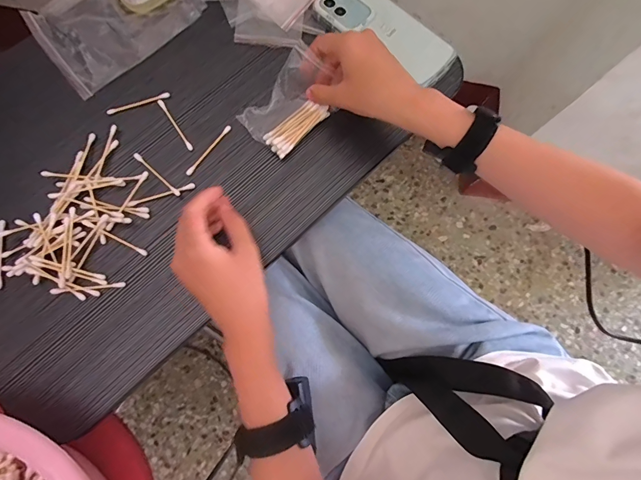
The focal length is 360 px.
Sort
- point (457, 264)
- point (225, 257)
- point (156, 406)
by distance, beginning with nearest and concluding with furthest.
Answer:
point (225, 257)
point (156, 406)
point (457, 264)

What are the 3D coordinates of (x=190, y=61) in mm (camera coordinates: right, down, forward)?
(-150, -206, 414)

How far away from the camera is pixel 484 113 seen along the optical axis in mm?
310

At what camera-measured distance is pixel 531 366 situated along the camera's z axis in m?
0.36

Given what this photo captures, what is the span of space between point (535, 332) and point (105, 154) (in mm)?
517

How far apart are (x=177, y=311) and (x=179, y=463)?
60.0 cm

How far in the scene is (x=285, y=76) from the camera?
37.8cm

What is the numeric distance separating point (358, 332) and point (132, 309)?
252mm

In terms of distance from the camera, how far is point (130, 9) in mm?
422

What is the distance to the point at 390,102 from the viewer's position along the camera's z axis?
1.079ft

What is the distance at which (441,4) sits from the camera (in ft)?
2.07

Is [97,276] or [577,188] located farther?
[97,276]

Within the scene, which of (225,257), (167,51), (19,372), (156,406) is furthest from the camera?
(156,406)

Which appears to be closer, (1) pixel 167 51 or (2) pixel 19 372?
(2) pixel 19 372

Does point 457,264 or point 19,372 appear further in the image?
point 457,264

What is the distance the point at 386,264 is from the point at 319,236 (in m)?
0.08

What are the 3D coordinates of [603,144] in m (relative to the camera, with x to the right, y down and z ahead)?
(0.499, -0.169, 0.650)

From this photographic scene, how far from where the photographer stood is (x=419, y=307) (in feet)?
1.30

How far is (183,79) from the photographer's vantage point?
1.335 ft

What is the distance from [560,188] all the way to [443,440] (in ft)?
0.80

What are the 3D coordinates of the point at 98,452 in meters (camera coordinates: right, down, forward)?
(-0.226, 0.216, 0.353)

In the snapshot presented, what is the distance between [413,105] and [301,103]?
13.5 centimetres

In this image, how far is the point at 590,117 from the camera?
0.60m
